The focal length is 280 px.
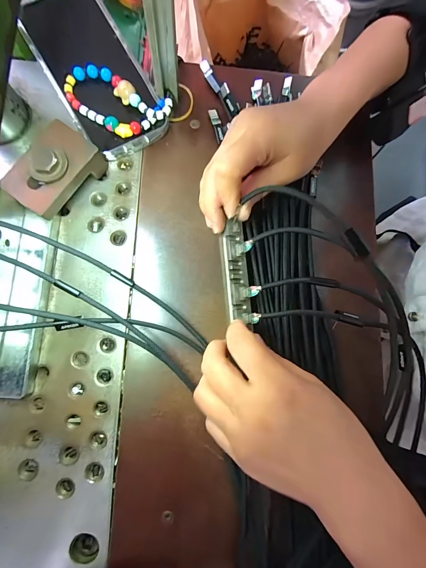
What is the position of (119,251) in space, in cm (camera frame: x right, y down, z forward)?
(-8.5, -2.9, 25.4)

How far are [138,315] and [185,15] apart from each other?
656mm

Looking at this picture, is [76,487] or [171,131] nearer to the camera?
[76,487]

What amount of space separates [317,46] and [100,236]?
2.354 feet

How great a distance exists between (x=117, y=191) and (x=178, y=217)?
0.205 feet

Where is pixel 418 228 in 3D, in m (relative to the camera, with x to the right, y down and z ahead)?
(0.267, -0.072, 0.367)

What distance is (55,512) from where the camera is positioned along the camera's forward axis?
8.27 inches

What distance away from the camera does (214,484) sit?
222 mm

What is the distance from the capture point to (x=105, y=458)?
21.9 centimetres

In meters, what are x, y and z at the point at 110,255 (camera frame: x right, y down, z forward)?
(-0.093, -0.025, 0.253)

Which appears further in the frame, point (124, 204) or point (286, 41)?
point (286, 41)

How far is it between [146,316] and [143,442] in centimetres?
10.3

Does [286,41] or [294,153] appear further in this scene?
[286,41]

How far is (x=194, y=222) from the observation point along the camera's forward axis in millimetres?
264

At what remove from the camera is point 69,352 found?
23.4cm

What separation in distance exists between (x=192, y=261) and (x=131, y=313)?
72mm

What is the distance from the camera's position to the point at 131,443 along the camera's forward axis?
222 mm

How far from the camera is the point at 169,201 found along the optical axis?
266 mm

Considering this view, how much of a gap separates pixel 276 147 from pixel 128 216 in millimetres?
141

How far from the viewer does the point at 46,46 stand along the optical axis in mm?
281

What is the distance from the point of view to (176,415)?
0.759ft
